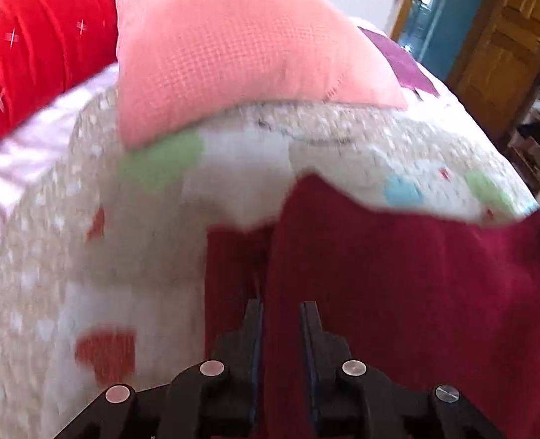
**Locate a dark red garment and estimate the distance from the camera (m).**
<408, 286>, 0.184 metres

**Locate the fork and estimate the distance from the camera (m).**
The camera can't see the fork from here.

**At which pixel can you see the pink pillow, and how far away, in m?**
<232, 52>, 0.275 metres

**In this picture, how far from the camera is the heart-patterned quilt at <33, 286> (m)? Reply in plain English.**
That's 0.175 metres.

